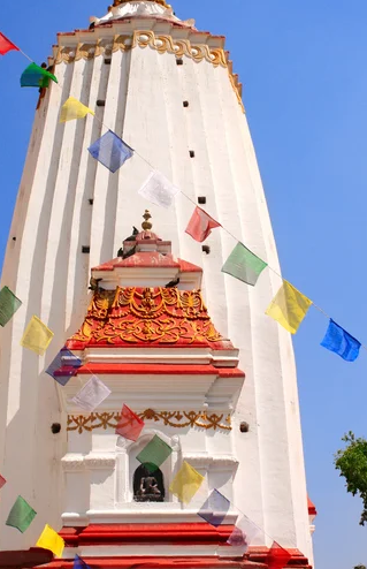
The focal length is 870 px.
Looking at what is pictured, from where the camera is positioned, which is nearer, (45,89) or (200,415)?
(200,415)

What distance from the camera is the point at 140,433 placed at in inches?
560

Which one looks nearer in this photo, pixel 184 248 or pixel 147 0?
pixel 184 248

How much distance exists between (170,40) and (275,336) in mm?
7983

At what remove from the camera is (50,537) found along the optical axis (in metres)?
13.0

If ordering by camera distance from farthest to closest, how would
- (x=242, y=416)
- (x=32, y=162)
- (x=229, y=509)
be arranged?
(x=32, y=162)
(x=242, y=416)
(x=229, y=509)

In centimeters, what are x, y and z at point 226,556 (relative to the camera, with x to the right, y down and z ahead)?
(65, 415, 1327)

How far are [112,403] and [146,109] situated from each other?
7.96 m

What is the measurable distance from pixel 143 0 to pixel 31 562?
14.4m

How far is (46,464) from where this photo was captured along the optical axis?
15.7m

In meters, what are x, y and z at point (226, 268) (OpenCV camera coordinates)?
(0.65, -0.24, 13.21)

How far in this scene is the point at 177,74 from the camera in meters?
20.5

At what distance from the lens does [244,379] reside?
1536 cm

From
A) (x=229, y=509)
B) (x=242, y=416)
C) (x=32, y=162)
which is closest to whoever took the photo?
(x=229, y=509)

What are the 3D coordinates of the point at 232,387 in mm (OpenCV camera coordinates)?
(844, 1757, 14847)

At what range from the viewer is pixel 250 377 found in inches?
666

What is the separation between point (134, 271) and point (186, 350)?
6.64 ft

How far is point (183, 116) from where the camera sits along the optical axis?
19829 millimetres

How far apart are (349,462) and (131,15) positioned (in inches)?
577

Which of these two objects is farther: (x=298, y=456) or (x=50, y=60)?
(x=50, y=60)

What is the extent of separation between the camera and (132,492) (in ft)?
46.0

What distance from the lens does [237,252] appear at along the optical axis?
13143 millimetres

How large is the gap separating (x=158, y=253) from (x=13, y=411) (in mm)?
4065
